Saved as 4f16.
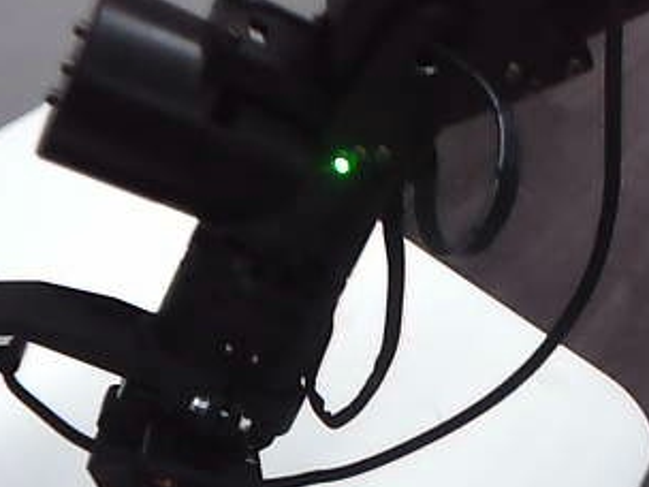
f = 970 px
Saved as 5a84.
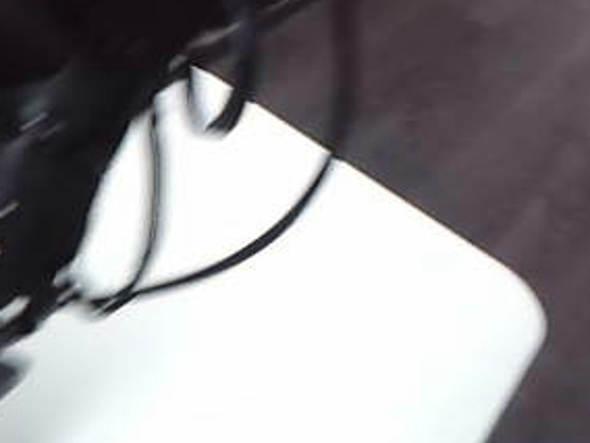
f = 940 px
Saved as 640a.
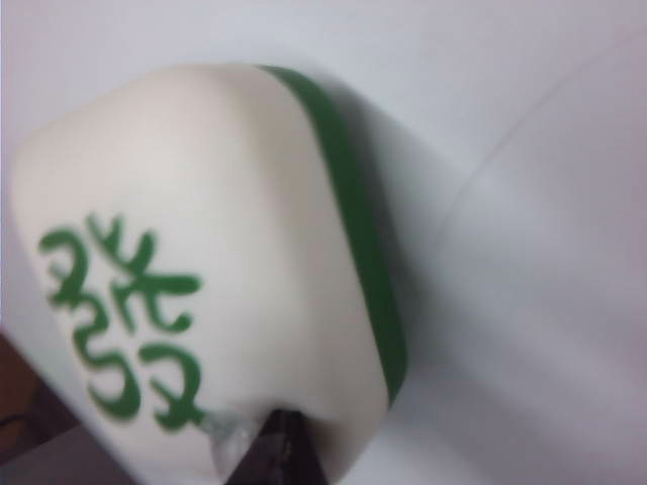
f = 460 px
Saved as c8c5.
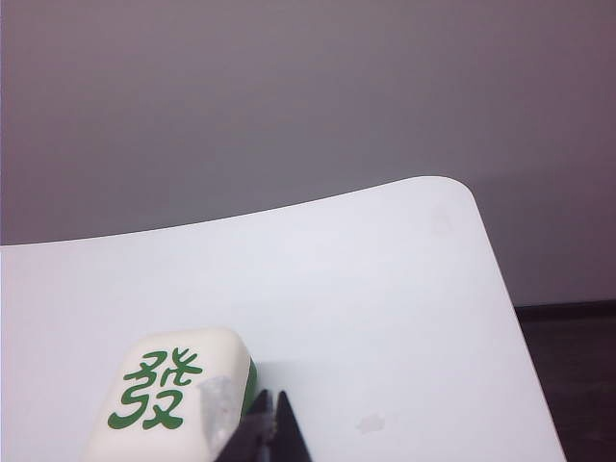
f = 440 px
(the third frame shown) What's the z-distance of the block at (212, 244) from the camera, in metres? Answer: ~0.09 m.
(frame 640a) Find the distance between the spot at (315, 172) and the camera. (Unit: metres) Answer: ~0.11 m.
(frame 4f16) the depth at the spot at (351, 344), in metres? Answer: ~0.59 m.
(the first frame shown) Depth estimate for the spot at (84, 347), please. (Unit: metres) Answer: ~0.32 m.
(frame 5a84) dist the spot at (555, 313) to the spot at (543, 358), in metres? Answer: ~0.13 m.
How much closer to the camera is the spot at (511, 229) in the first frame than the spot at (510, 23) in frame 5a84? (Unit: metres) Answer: 0.53 m.
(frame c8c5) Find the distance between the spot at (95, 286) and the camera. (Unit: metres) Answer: ~0.46 m.
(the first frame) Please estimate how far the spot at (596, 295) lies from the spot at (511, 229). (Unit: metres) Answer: ~0.21 m.
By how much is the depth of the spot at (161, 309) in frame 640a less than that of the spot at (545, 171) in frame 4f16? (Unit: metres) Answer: 2.03 m.
